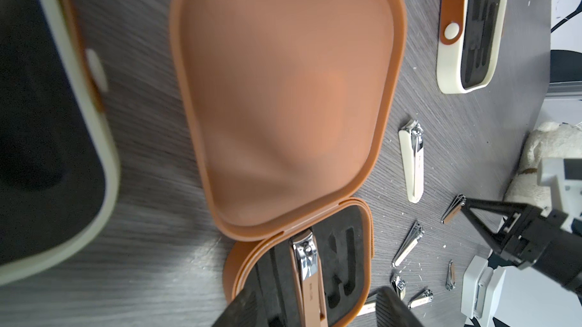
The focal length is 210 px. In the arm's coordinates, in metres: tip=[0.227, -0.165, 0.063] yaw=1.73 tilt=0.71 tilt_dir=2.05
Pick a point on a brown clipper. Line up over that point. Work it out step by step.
Brown clipper: at (311, 286)
Going straight down, the gripper lands at: (275, 264)
Error right in the picture ≈ 0.023 m
Error up in the picture ≈ -0.024 m
Picture right, in the arm's axes = (cos(yaw), sin(yaw)) = (cos(1.73), sin(1.73)) = (-0.159, 0.987)
Picture up, in the arm's axes = (-sin(yaw), cos(yaw)) = (-0.987, -0.159)
Move = error right · picture right + error up · picture up = 0.023 · (-0.159, 0.987) + (-0.024) · (-0.987, -0.159) = (0.020, 0.027) m
New position = tip + move = (0.227, -0.165) + (0.020, 0.027) = (0.247, -0.138) m
Length of the move = √(0.020² + 0.027²) = 0.034 m
Lined up before moving (within 0.02 m)? 0.034 ≥ 0.02, so no
